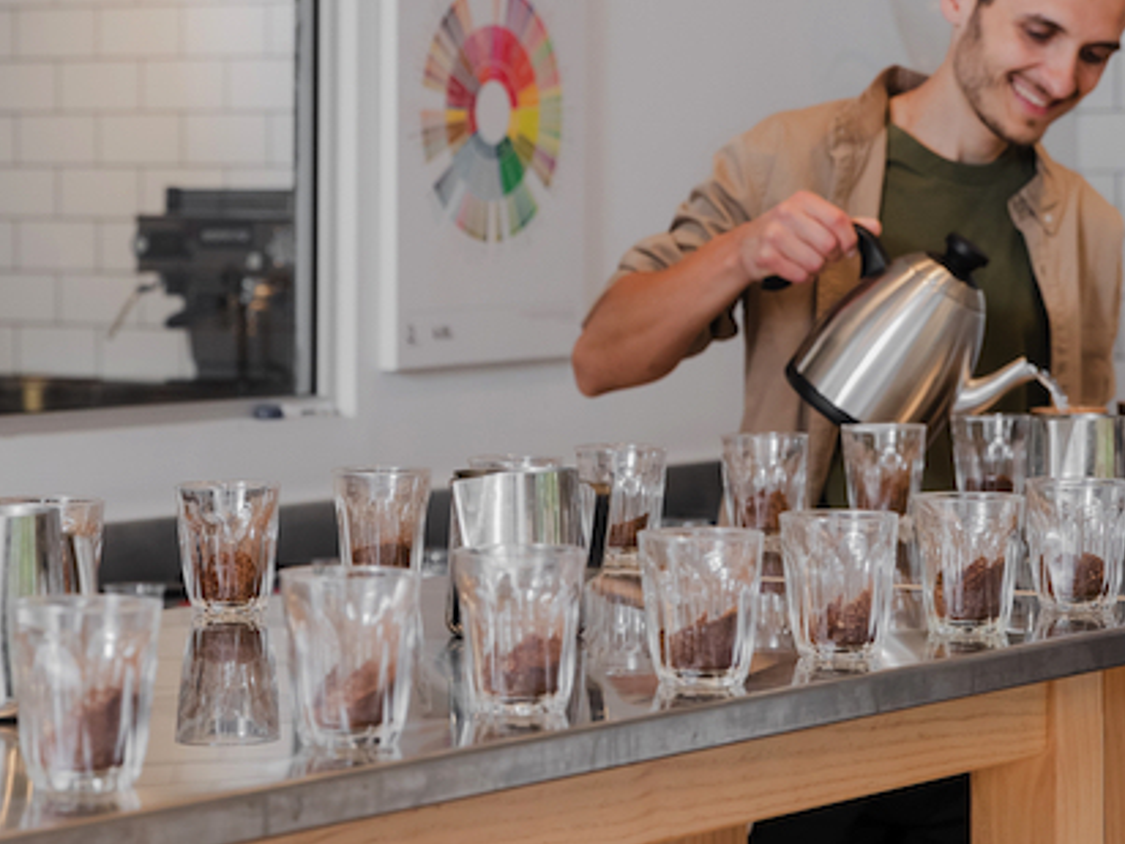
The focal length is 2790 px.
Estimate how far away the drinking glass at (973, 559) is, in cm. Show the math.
Opposite edges: (967, 492), (967, 643)
Physical size ≈ 10.5 cm
Apparent size = 643 − 492 = 151 px
Distance = focal length × physical size ÷ apparent size = 2790 × 10.5 ÷ 151 = 194.0 cm
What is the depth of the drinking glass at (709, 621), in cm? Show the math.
Opposite edges: (701, 525), (701, 695)
Physical size ≈ 10.3 cm
Apparent size = 695 − 525 = 170 px
Distance = focal length × physical size ÷ apparent size = 2790 × 10.3 ÷ 170 = 169.0 cm
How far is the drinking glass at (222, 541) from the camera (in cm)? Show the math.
Opposite edges: (228, 481), (228, 619)
Physical size ≈ 9.8 cm
Apparent size = 619 − 481 = 138 px
Distance = focal length × physical size ÷ apparent size = 2790 × 9.8 ÷ 138 = 198.1 cm
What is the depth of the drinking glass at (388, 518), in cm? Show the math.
Opposite edges: (382, 467), (382, 566)
Physical size ≈ 7.1 cm
Apparent size = 566 − 467 = 99 px
Distance = focal length × physical size ÷ apparent size = 2790 × 7.1 ÷ 99 = 200.1 cm
